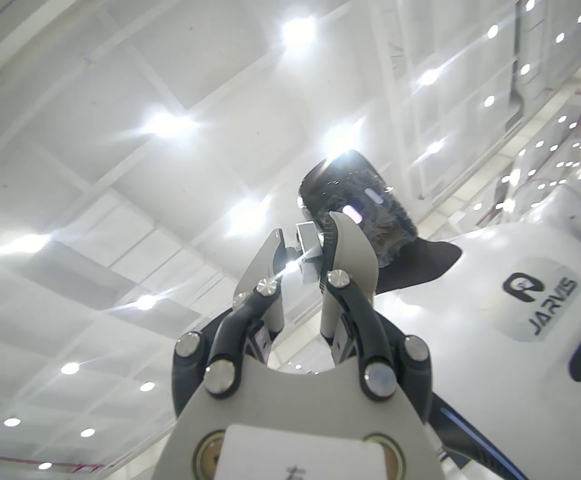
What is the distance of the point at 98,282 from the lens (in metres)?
3.226

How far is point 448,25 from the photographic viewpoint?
332.3 cm

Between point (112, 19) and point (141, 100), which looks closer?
point (112, 19)

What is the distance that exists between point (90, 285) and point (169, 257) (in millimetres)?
1249

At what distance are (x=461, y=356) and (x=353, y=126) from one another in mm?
4073

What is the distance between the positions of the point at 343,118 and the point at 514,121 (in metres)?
4.361

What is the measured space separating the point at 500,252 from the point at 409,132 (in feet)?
15.010

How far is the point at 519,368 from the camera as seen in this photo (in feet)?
0.593

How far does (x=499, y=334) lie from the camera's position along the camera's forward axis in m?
0.200

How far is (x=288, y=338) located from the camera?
4.785m

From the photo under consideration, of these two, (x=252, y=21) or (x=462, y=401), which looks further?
(x=252, y=21)

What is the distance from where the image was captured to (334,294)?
0.085 meters

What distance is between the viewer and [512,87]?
14.334ft

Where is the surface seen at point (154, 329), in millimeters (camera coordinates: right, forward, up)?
(-2807, 4009, -1930)

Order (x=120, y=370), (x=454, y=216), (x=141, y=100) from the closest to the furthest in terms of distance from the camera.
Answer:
(x=141, y=100) < (x=120, y=370) < (x=454, y=216)

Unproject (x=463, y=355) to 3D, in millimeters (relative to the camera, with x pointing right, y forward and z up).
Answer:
(166, 213, -127)

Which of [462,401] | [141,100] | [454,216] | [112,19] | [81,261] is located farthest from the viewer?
[454,216]

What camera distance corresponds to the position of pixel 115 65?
207.8cm

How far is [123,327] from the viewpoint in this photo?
346.5 centimetres

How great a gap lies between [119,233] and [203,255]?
4.299ft

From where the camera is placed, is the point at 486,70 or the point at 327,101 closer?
the point at 327,101

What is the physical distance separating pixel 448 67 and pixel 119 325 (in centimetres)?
721.4

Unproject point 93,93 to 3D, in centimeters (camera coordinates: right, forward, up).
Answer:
(-224.1, 211.8, 147.7)
